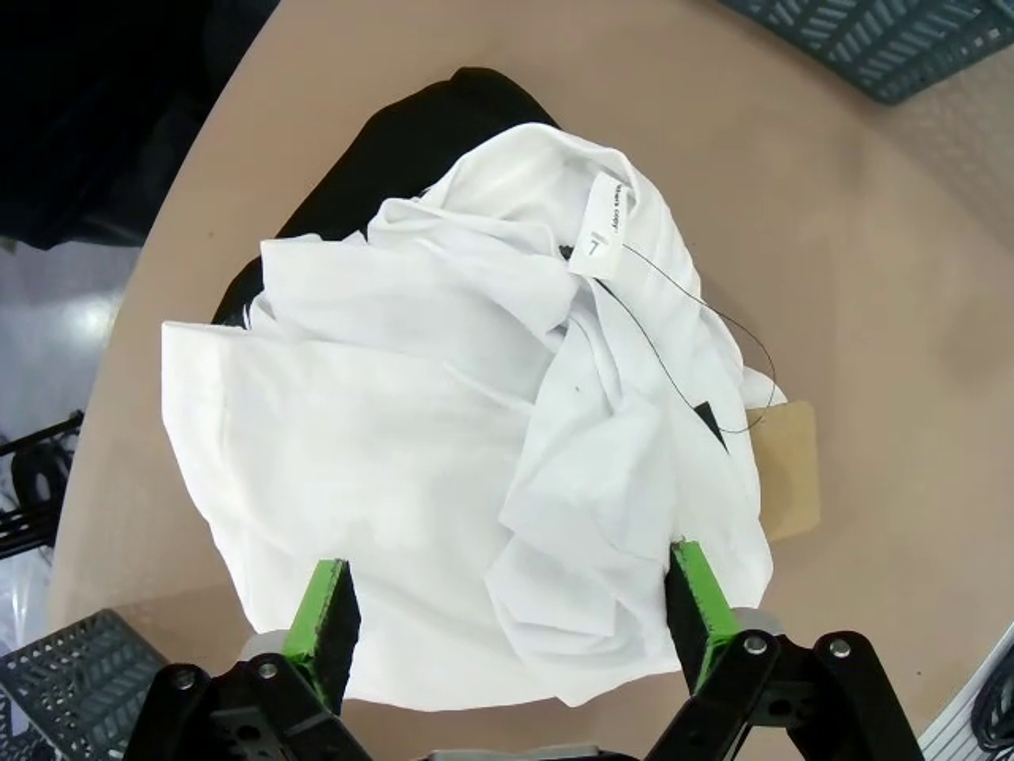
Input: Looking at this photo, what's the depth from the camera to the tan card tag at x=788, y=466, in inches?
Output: Around 8.1in.
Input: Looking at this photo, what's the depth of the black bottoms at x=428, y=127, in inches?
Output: Around 9.1in.
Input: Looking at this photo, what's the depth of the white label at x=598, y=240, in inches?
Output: Around 6.7in.
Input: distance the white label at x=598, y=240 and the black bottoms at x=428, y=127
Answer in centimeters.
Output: Around 10.8cm.
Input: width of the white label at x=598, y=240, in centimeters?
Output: Around 1.3cm.
